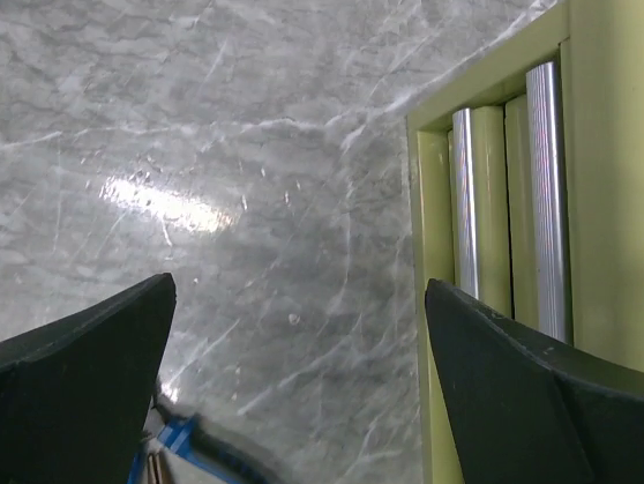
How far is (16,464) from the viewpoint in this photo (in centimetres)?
7.3

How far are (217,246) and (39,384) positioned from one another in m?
0.197

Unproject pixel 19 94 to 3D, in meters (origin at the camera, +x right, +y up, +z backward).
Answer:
(-0.174, 0.085, -0.253)

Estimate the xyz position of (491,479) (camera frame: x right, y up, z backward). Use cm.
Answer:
(3.6, -5.0, -9.5)

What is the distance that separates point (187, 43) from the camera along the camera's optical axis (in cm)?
26.9

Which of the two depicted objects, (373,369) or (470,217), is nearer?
(470,217)

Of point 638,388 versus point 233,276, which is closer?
point 638,388

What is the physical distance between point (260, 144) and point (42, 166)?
4.98 inches

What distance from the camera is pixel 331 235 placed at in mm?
286

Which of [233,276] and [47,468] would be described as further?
[233,276]

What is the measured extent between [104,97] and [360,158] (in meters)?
0.158

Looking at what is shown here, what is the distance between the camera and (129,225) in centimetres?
26.5

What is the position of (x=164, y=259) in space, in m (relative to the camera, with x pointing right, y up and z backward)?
(-0.094, -0.010, -0.268)

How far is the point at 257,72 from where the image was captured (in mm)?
277

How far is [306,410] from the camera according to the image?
0.285 metres

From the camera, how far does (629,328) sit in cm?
12.9

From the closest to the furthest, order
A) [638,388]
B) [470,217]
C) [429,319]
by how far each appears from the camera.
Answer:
[638,388] < [429,319] < [470,217]

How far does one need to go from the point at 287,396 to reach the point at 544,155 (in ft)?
0.661

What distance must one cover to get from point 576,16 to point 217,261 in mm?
213

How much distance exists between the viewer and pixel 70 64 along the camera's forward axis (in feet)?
0.846

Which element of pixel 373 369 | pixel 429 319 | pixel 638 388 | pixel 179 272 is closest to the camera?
pixel 638 388

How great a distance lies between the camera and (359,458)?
0.291 metres

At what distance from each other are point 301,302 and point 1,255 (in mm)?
175
